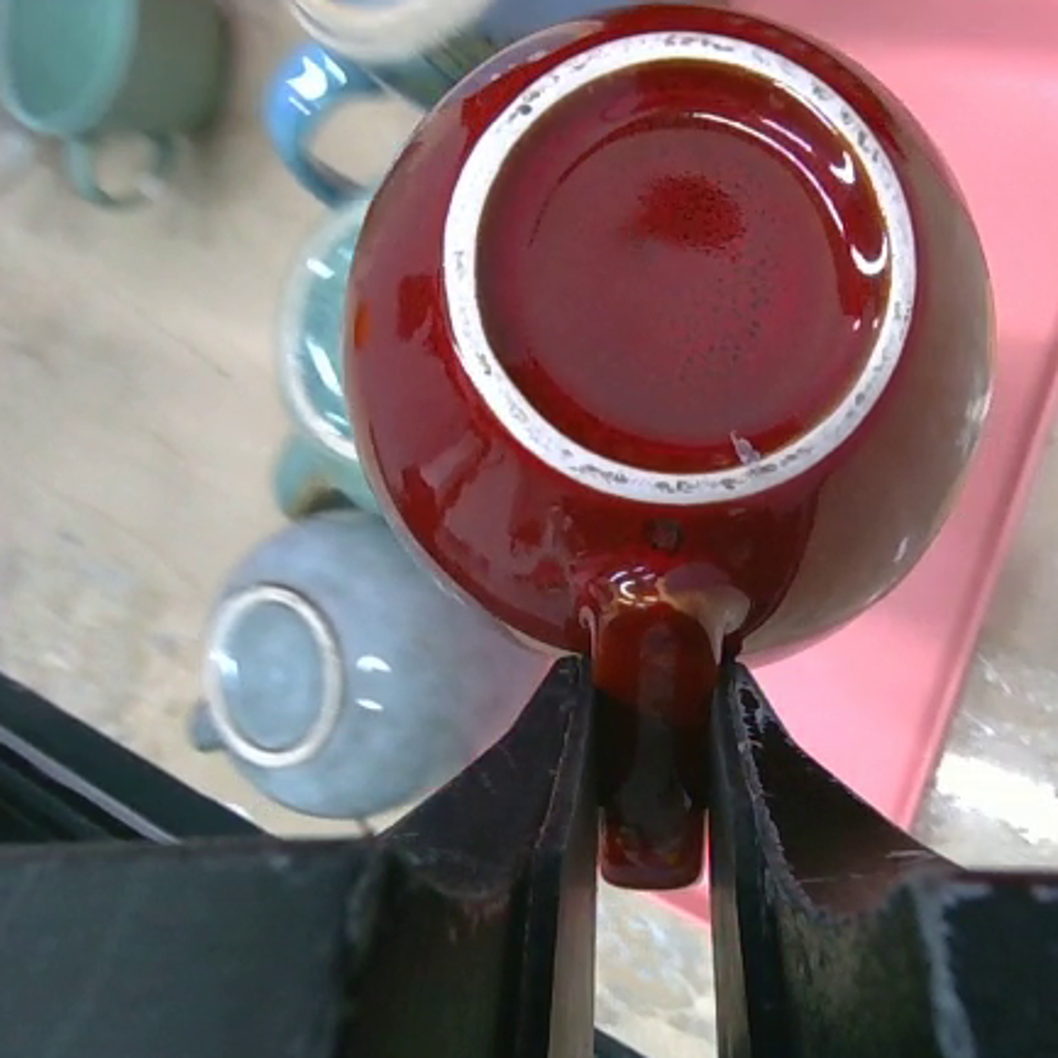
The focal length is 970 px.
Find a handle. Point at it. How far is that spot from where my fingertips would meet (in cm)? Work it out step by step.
Where the fingertips would meet: pixel (657, 683), depth ≈ 14.9 cm
Handle: pixel (656, 643), depth ≈ 11.7 cm
Forward = object depth − fingertip depth = 11.7 − 14.9 = -3.2 cm
Right of the fingertips ≈ 0.0 cm
Down from the fingertips ≈ -0.9 cm
Total distance = √(forward² + right² + down²) = √((-3.2)² + 0.0² + (-0.9)²) = 3.3 cm
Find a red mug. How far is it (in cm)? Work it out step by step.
Pixel: (673, 326)
Edge pixels: (485, 606), (858, 68)
Apparent size = √((858 − 485)² + (606 − 68)²) = 655 px
Actual size ≈ 8.2 cm
Distance from the camera = focal length × actual size ÷ apparent size = 970 × 8.2 ÷ 655 = 12.1 cm
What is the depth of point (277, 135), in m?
0.263
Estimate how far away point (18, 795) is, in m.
0.466
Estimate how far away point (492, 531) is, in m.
0.120
